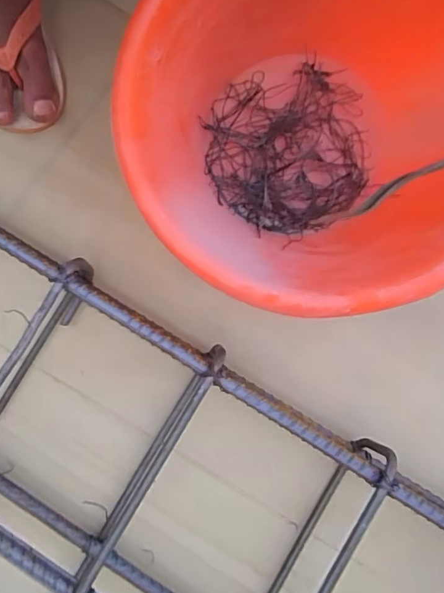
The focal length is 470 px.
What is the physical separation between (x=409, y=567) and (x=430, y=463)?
7.8 centimetres

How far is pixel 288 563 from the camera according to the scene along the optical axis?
40.2 cm

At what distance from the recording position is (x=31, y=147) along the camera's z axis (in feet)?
1.330

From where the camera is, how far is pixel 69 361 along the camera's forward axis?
39.7 cm

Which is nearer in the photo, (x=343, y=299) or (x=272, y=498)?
(x=343, y=299)

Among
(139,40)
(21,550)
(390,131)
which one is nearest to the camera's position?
(139,40)

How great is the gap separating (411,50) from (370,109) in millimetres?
53

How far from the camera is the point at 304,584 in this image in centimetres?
39.6

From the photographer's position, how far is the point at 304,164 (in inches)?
15.86

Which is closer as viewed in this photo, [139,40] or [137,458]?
[139,40]

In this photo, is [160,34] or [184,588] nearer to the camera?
[160,34]

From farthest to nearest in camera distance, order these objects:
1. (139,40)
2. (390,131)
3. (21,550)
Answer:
(390,131) > (21,550) > (139,40)

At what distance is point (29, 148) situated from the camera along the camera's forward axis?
1.330 feet

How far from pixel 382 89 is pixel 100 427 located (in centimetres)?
35.6

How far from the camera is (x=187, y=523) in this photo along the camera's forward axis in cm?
40.3

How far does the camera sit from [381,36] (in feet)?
1.169

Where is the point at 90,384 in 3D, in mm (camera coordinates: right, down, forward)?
(-114, 71, 399)

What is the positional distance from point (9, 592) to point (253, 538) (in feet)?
0.644

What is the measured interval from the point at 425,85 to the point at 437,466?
299 mm

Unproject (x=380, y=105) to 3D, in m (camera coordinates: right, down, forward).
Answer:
(0.125, -0.157, 0.379)

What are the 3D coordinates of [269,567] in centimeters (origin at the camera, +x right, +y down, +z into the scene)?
(3.3, 20.8, 40.3)

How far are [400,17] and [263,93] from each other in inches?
4.57

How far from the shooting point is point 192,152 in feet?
1.213
